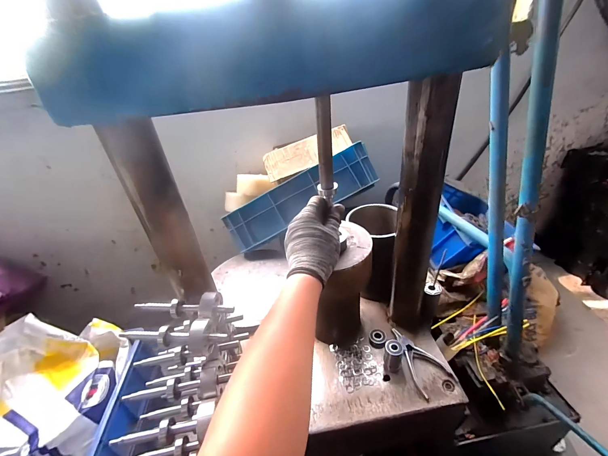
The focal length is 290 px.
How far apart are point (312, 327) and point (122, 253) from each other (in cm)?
108.5

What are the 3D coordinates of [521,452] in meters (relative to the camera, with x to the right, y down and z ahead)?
(0.527, 0.544, 0.703)

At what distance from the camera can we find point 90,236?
3.552 feet

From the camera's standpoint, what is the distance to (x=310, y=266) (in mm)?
404

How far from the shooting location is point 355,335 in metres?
0.601

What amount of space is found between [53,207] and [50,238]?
0.123 meters

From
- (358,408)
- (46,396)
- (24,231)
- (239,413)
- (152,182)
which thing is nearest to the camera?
(239,413)

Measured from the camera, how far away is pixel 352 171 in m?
0.747

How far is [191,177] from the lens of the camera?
101.3 centimetres

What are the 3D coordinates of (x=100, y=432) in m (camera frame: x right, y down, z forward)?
(-0.459, 0.463, 0.655)

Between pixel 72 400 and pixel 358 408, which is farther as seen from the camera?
pixel 72 400

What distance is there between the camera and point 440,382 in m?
0.511

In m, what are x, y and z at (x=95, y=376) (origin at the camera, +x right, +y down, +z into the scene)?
(-0.554, 0.395, 0.769)

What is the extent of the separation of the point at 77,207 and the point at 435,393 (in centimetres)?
121.2

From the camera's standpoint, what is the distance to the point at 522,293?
51.3 cm

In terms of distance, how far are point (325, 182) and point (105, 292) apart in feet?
3.846

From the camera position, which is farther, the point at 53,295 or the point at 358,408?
the point at 53,295

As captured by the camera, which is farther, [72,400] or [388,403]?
[72,400]

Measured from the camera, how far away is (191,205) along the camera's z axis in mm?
1051

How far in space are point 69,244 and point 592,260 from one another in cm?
201.3

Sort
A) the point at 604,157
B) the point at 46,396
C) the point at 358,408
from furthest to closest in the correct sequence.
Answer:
the point at 604,157 > the point at 46,396 > the point at 358,408

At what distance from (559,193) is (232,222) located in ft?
4.522

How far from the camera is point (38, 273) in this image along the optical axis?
1.066 metres
